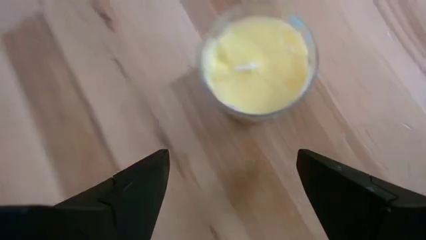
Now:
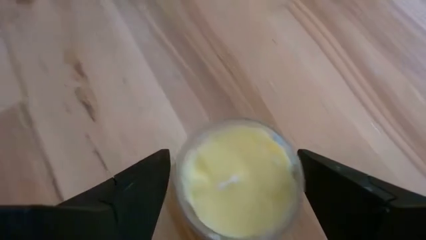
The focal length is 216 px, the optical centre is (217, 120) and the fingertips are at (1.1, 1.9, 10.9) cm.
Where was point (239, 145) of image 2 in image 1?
[258, 35]
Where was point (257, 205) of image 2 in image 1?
[272, 89]
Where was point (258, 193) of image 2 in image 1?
[273, 78]
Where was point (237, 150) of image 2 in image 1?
[256, 40]
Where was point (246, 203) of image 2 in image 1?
[262, 86]
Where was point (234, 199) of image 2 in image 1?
[251, 83]
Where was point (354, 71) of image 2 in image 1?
out of view
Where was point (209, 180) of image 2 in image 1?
[228, 67]
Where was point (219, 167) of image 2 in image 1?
[238, 55]
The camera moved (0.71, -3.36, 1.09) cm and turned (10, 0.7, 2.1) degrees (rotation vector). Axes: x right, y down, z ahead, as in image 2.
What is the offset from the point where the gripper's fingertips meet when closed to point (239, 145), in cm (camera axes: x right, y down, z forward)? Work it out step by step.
Same point in image 1: (258, 35)
Lens distortion: small
With the camera's turn undone = (258, 35) rotated by (-10, -0.7, -2.1) degrees = (251, 75)
Shift in y = 75 - 145 = -70 px
Pixels from centre = 75 - 120 = -45 px
Depth = (focal length * move down - pixels from centre * move ahead) / shift = (216 * (-3.36) - (-45) * 1.09) / (-70) = (-725.76 - (-49.05)) / (-70) = -676.71 / (-70) = 9.7 cm
Right of the camera = (x - centre x) * depth / focal length = (239 - 217) * 9.7 / 216 = 1.0 cm
Down from the camera = (y - centre y) * depth / focal length = (145 - 120) * 9.7 / 216 = 1.1 cm
From the fingertips = (right, down, depth) - fingertips = (1.0, 1.1, 9.7) - (1.1, 1.9, 10.9) = (-0.1, -0.8, -1.2) cm
Would closing now pinch that exact spot? maybe
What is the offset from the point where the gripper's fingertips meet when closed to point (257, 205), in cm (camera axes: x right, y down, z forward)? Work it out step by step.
Same point in image 1: (272, 89)
Lens distortion: small
With the camera's turn undone = (272, 89) rotated by (-10, -0.7, -2.1) degrees = (268, 125)
Shift in y = 125 - 205 = -80 px
Pixels from centre = 125 - 120 = 5 px
Depth = (focal length * move down - pixels from centre * move ahead) / shift = (216 * (-3.36) - 5 * 1.09) / (-80) = (-725.76 - 5.45) / (-80) = -731.21 / (-80) = 9.1 cm
Right of the camera = (x - centre x) * depth / focal length = (257 - 217) * 9.1 / 216 = 1.7 cm
Down from the camera = (y - centre y) * depth / focal length = (205 - 120) * 9.1 / 216 = 3.6 cm
From the fingertips = (right, down, depth) - fingertips = (1.7, 3.6, 9.1) - (1.1, 1.9, 10.9) = (0.6, 1.7, -1.8) cm
Would closing now pinch that exact spot? maybe
